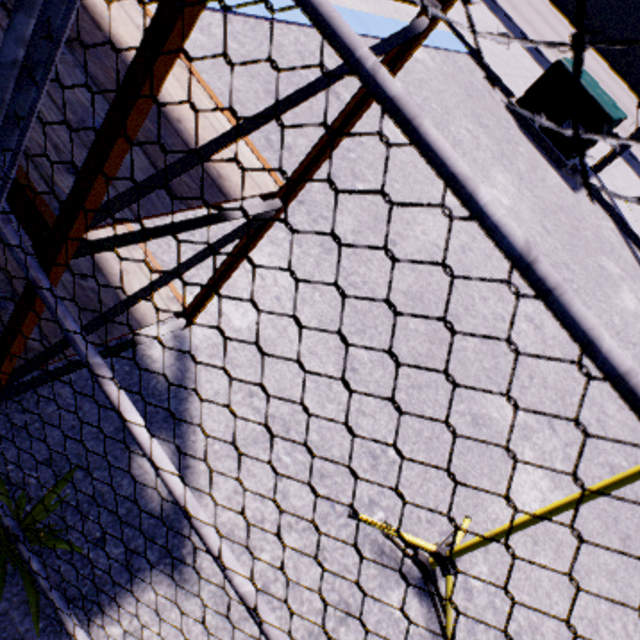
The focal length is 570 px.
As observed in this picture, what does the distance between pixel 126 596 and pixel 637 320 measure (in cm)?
706

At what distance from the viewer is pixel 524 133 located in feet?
30.0

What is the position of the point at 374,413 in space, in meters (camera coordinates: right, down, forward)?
(0.35, 0.57, 3.57)

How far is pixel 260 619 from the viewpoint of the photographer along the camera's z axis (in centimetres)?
135

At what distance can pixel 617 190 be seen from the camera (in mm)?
10165

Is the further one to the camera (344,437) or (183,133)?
(344,437)

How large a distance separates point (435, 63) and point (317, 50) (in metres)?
3.08

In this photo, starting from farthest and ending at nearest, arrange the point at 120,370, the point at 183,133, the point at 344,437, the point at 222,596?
the point at 344,437
the point at 120,370
the point at 222,596
the point at 183,133

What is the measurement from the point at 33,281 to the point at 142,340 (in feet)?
4.63

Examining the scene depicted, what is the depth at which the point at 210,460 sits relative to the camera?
280 cm

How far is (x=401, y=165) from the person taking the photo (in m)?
5.72

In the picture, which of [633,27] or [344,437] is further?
[633,27]

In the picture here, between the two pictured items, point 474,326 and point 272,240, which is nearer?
point 272,240

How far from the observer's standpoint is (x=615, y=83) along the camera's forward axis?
2207cm

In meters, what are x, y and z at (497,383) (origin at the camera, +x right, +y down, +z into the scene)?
(1.45, 0.50, 4.54)

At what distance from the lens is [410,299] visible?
4478 mm

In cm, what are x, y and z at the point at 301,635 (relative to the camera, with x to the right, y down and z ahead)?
(-6, 135, 260)

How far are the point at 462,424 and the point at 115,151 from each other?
3.21 m

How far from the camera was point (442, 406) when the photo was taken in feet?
13.1

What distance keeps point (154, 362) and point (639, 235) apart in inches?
357

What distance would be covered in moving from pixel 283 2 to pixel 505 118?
174 inches

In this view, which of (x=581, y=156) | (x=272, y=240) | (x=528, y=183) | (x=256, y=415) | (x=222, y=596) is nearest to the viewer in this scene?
(x=581, y=156)

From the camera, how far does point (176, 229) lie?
6.69ft
